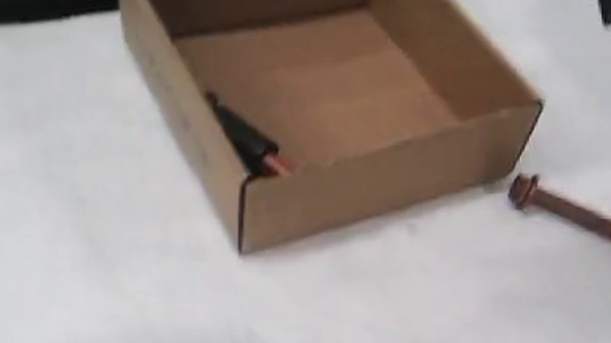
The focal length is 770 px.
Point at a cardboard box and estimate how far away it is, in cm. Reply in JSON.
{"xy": [332, 41], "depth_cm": 42.6}
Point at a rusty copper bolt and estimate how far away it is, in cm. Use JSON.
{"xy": [526, 192], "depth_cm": 37.6}
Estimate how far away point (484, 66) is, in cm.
37.9
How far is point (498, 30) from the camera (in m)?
0.468
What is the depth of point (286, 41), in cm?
41.9
